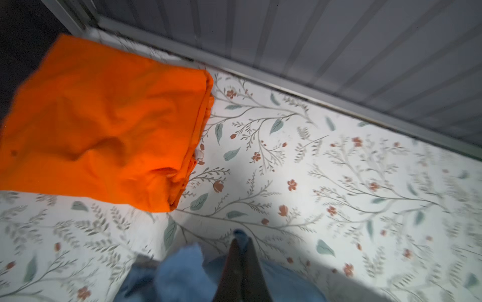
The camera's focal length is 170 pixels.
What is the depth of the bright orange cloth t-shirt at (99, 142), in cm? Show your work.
Actual size ≈ 20.0 cm
Opposite edges: (86, 196), (123, 51)
Size in pixels = √((123 - 86)² + (196 - 51)²) = 150 px
Distance = focal length × actual size / size in pixels = 170 × 20.0 / 150 = 22.7 cm
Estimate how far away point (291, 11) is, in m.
0.223
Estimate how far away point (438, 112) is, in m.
0.311
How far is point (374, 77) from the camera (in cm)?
28.0
